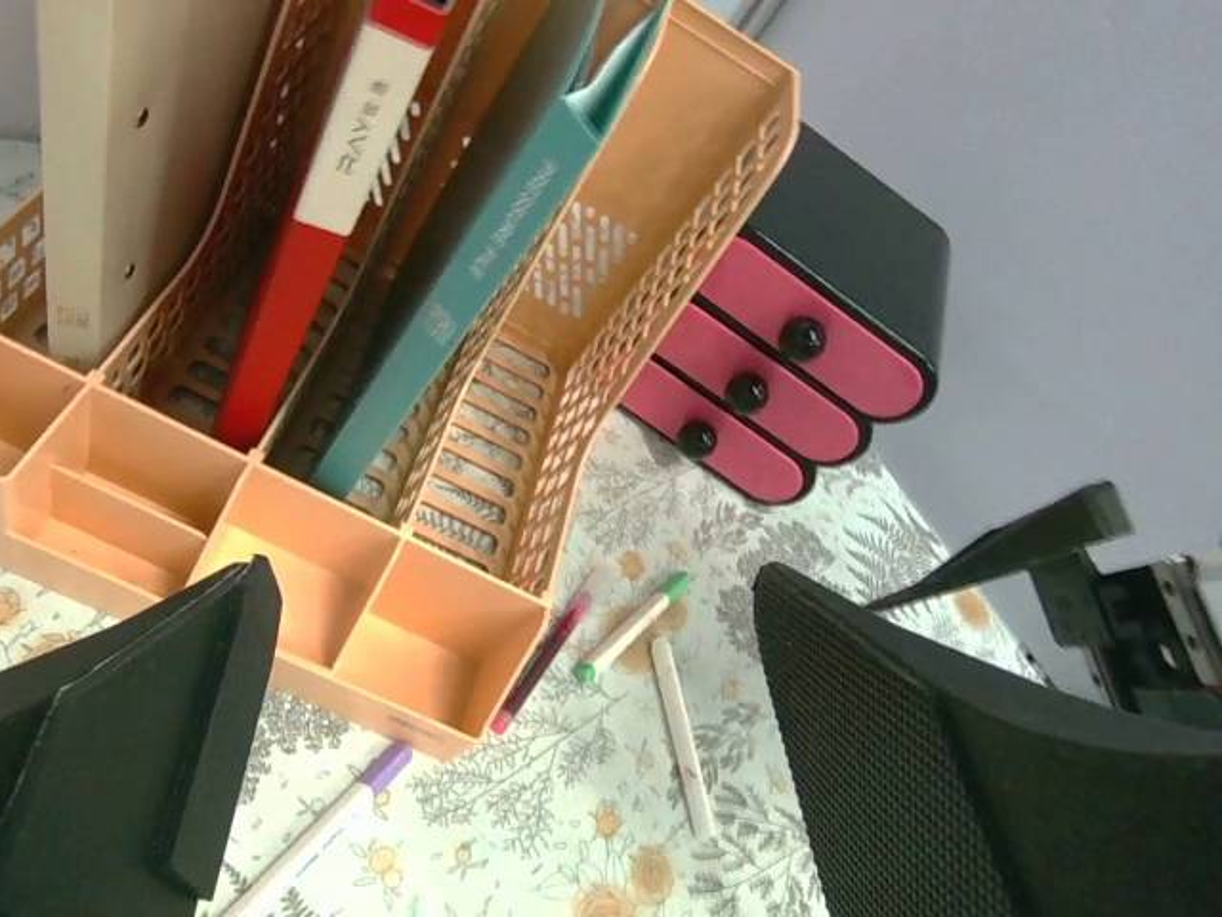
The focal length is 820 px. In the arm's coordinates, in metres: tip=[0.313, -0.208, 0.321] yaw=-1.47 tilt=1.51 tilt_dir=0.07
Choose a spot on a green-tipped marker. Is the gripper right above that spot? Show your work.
Green-tipped marker: pixel (673, 591)
Going straight down, the gripper lands at: (234, 867)
Error right in the image ≈ 0.253 m
Error up in the image ≈ 0.192 m
Image right, in the arm's axes = (cos(yaw), sin(yaw)) = (cos(-1.47), sin(-1.47)) = (0.101, -0.995)
Image up, in the arm's axes = (-sin(yaw), cos(yaw)) = (0.995, 0.101)
Move = error right · image right + error up · image up = 0.253 · (0.101, -0.995) + 0.192 · (0.995, 0.101) = (0.217, -0.232) m
New position = tip + move = (0.313, -0.208) + (0.217, -0.232) = (0.530, -0.440) m
Distance to move = √(0.217² + (-0.232)²) = 0.318 m
Lined up (within 0.02 m)? 0.318 ≥ 0.02, so no
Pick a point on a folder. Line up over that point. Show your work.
Folder: pixel (314, 258)
Going straight down, the gripper lands at: (234, 867)
Error right in the image ≈ -0.040 m, ignoring height (the point only appears right of the landing spot because of the viewpoint)
Error up in the image ≈ 0.175 m
Image right, in the arm's axes = (cos(yaw), sin(yaw)) = (cos(-1.47), sin(-1.47)) = (0.101, -0.995)
Image up, in the arm's axes = (-sin(yaw), cos(yaw)) = (0.995, 0.101)
Move = error right · image right + error up · image up = -0.040 · (0.101, -0.995) + 0.175 · (0.995, 0.101) = (0.170, 0.057) m
New position = tip + move = (0.313, -0.208) + (0.170, 0.057) = (0.483, -0.151) m
Distance to move = √(0.170² + 0.057²) = 0.179 m
Lined up already (within 0.02 m)? 0.179 ≥ 0.02, so no
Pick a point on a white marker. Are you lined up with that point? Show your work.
White marker: pixel (669, 682)
Going straight down, the gripper lands at: (234, 867)
Error right in the image ≈ 0.244 m
Error up in the image ≈ 0.126 m
Image right, in the arm's axes = (cos(yaw), sin(yaw)) = (cos(-1.47), sin(-1.47)) = (0.101, -0.995)
Image up, in the arm's axes = (-sin(yaw), cos(yaw)) = (0.995, 0.101)
Move = error right · image right + error up · image up = 0.244 · (0.101, -0.995) + 0.126 · (0.995, 0.101) = (0.150, -0.230) m
New position = tip + move = (0.313, -0.208) + (0.150, -0.230) = (0.463, -0.438) m
Distance to move = √(0.150² + (-0.230)²) = 0.275 m
Lined up (within 0.02 m)? 0.275 ≥ 0.02, so no
